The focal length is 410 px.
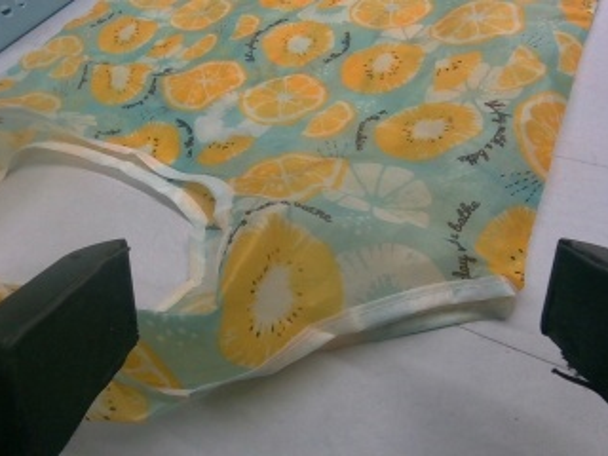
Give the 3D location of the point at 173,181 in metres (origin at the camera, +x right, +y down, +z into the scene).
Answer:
(-0.064, -0.023, 0.203)

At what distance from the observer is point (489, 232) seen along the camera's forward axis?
0.494 ft

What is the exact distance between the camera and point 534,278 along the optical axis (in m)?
0.153

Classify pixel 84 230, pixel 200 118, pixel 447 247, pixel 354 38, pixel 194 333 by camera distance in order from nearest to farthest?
pixel 194 333 → pixel 447 247 → pixel 84 230 → pixel 200 118 → pixel 354 38

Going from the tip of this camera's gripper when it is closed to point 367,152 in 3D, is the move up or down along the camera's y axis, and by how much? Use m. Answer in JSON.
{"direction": "up", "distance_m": 0.041}

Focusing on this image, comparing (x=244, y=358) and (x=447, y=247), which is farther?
(x=447, y=247)

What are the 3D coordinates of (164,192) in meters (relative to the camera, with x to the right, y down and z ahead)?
(-0.068, -0.017, 0.199)

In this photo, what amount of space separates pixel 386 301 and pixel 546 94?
0.424ft

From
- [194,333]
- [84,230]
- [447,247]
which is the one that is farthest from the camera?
[84,230]

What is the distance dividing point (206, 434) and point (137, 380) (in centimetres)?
3.7

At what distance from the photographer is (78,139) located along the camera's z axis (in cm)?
23.1

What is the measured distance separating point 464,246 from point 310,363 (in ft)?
0.226

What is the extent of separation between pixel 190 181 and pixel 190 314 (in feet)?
0.316

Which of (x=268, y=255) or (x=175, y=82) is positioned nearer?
(x=268, y=255)

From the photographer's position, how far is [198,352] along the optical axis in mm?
118

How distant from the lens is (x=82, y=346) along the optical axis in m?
0.070

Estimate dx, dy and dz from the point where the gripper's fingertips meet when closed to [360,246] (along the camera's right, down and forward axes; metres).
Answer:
(0.010, -0.001, 0.020)

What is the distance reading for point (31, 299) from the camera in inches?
2.54

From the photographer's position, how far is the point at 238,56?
26.6 centimetres

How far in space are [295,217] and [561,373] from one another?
0.329 feet

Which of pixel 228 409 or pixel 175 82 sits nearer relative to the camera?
pixel 228 409

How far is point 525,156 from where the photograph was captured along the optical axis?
0.169 metres

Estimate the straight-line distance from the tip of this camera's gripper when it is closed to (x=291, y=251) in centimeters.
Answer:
1.8

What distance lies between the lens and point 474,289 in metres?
0.138

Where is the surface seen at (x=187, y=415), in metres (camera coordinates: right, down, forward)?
(-0.041, 0.066, 0.144)

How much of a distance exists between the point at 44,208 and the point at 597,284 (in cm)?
23.5

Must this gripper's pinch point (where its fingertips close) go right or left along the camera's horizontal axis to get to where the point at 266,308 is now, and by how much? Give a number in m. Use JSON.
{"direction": "left", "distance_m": 0.018}
